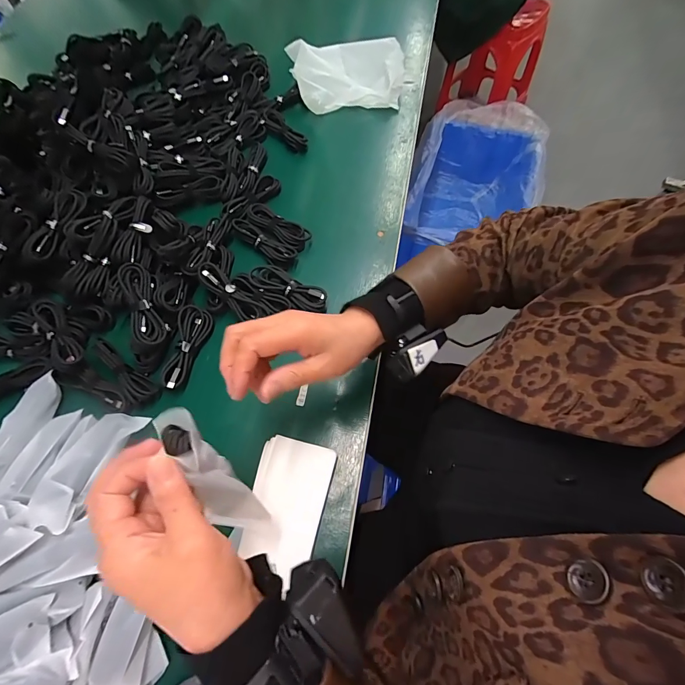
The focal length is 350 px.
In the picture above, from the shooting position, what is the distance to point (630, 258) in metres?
0.228

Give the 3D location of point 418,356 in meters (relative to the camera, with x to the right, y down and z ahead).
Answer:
(0.073, 0.014, 0.341)

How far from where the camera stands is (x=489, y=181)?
1505 mm

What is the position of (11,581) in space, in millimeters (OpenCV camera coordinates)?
(-277, 200, 289)

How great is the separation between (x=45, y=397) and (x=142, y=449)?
0.292 meters

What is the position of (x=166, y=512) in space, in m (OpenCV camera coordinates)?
(-0.100, 0.097, 0.198)

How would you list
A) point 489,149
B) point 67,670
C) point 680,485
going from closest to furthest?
point 680,485
point 67,670
point 489,149

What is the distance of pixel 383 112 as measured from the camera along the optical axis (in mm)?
654

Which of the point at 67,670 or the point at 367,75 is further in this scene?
the point at 367,75

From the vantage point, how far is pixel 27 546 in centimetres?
29.6

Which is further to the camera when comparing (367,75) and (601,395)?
(367,75)

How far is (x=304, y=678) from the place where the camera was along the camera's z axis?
20.5cm

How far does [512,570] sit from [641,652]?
0.183ft

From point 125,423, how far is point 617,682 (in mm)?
446

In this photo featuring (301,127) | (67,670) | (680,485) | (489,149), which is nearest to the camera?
(680,485)

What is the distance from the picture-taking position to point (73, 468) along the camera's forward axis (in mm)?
357

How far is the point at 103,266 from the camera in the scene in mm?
471

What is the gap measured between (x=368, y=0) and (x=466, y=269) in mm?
910

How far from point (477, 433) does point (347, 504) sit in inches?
7.11

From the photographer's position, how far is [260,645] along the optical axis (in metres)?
0.197

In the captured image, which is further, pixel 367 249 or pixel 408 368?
pixel 367 249

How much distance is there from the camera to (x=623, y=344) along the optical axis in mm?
208

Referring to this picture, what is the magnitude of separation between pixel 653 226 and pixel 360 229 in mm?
377
